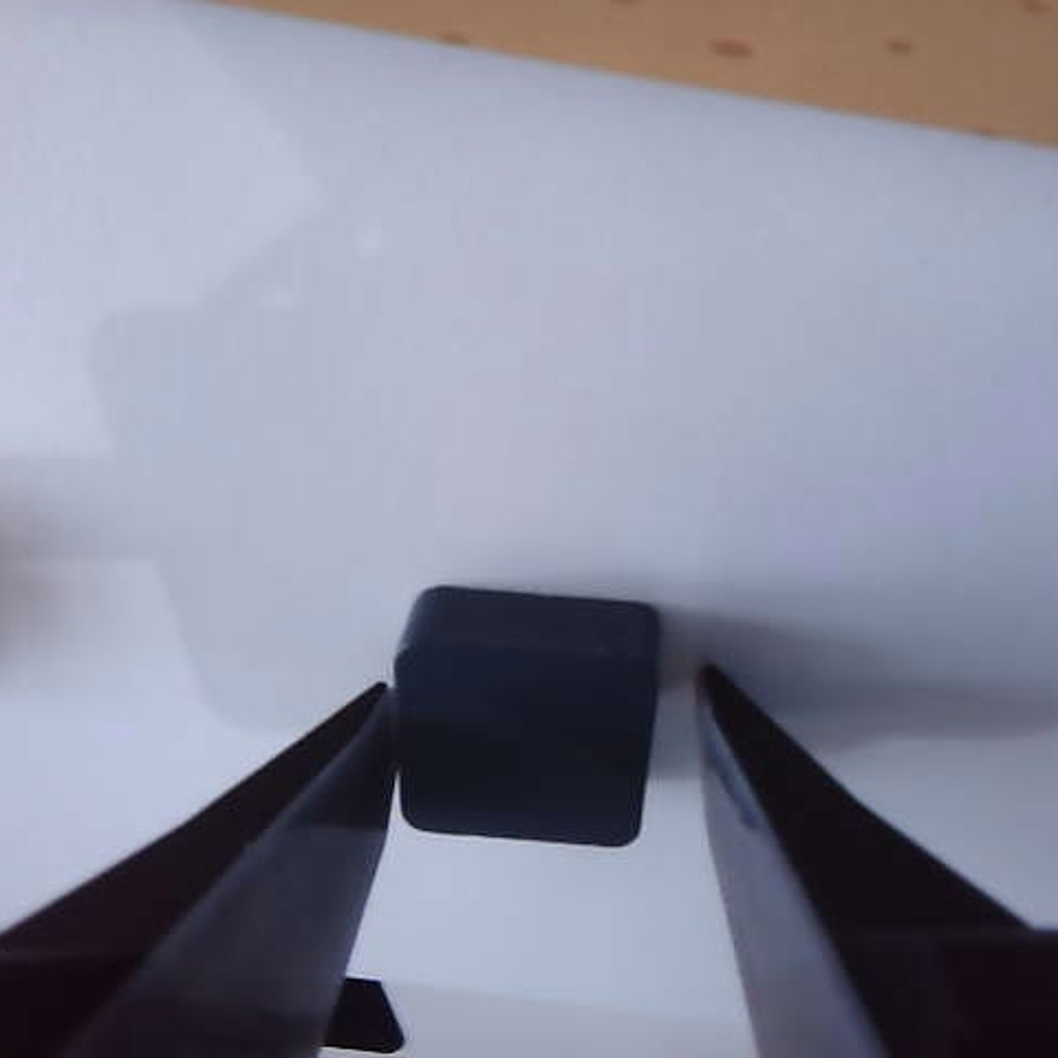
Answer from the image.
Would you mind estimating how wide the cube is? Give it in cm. ~3.0 centimeters
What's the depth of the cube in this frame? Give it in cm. ~11.4 centimeters
